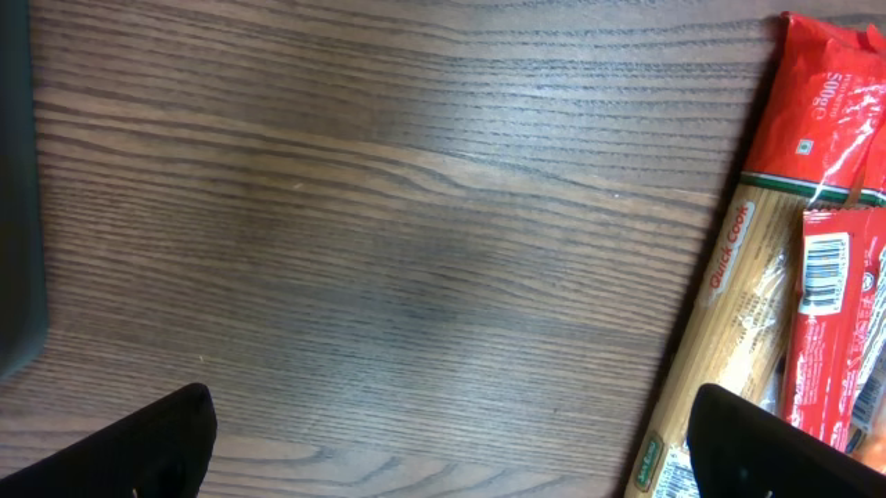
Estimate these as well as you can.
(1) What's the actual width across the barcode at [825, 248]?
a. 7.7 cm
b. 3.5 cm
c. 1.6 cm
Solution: c.
